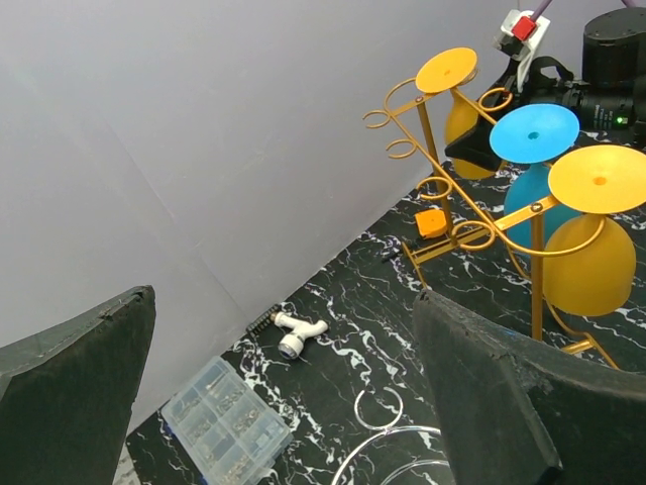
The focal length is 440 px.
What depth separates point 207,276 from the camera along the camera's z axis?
0.713 m

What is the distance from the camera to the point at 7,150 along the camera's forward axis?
1.543 ft

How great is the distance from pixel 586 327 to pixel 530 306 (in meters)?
0.077

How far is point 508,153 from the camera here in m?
0.434

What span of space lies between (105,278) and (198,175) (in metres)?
0.201

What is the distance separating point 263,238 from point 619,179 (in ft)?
1.699

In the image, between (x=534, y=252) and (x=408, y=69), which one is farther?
(x=408, y=69)

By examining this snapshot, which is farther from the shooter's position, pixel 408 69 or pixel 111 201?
pixel 408 69

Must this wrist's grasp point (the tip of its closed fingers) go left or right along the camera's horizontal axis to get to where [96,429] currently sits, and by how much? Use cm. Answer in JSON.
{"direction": "left", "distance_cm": 4.2}

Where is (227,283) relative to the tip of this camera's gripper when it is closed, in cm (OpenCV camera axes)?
(-15.2, 5.2, 59.8)

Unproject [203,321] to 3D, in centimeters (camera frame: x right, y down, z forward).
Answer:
(-21.0, 13.9, 74.7)

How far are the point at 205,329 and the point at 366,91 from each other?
19.73 inches

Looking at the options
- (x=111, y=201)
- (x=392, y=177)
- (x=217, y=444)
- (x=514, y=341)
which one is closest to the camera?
(x=514, y=341)

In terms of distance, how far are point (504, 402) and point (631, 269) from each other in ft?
1.440

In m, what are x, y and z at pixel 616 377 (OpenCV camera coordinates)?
(0.051, 0.024, 0.079)

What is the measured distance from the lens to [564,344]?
632mm

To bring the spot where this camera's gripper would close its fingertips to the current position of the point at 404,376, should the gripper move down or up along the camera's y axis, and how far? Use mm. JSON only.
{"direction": "down", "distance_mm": 184}

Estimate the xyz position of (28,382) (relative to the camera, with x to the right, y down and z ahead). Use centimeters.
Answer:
(-5.4, 2.6, 7.5)

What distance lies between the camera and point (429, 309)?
0.455 ft

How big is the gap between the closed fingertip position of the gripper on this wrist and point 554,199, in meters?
0.324

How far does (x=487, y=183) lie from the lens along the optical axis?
2.887ft

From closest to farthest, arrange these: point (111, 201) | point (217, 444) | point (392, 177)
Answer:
1. point (111, 201)
2. point (217, 444)
3. point (392, 177)

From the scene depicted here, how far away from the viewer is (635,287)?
25.78 inches

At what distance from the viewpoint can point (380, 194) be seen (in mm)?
888

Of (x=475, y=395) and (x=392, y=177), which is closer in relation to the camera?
(x=475, y=395)

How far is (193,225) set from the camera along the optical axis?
0.658m

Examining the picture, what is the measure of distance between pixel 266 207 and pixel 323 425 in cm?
35.6
